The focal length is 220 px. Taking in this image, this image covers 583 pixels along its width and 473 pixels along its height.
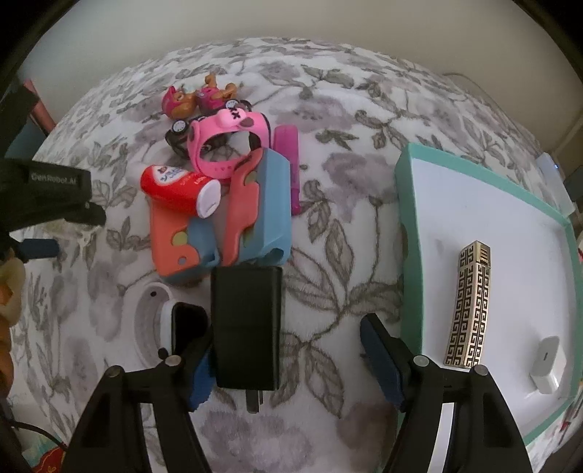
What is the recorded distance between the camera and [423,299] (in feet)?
0.29

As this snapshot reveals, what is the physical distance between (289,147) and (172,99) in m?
0.14

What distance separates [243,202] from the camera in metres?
0.12

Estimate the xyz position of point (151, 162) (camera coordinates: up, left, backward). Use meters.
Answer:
(0.086, 0.131, -0.160)

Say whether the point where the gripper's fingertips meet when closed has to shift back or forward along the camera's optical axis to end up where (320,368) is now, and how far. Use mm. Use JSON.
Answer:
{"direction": "back", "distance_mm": 19}

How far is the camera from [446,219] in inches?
5.34

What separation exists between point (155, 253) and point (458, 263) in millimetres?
191

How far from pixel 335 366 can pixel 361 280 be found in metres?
0.05

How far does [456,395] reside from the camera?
0.05 metres

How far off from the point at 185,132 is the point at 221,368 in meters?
0.16

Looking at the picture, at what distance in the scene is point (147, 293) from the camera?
0.354 feet

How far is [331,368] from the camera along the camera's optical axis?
10.9 centimetres

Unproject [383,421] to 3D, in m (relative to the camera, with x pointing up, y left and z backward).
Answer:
(-0.096, -0.051, -0.096)

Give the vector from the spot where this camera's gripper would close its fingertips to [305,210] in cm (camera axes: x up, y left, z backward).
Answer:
(6.6, -0.5, -1.2)

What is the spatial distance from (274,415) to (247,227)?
4.05 inches

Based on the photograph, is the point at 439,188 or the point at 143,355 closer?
the point at 143,355

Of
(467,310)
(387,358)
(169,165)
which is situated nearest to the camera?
(387,358)

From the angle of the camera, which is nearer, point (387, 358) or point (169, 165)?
point (387, 358)

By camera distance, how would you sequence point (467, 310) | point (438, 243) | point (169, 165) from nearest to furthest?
point (467, 310), point (438, 243), point (169, 165)

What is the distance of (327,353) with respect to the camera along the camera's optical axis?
0.11m

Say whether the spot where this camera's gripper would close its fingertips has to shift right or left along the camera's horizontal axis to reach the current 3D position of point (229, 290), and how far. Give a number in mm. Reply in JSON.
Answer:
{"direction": "left", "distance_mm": 26}

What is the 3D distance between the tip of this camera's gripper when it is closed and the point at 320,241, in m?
0.05

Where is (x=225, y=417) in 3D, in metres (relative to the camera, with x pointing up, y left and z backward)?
(-0.092, 0.040, -0.099)

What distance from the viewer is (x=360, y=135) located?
0.16 m

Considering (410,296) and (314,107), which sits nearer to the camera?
(410,296)

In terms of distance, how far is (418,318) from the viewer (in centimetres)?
9.2

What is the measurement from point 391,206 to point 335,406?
0.429 ft
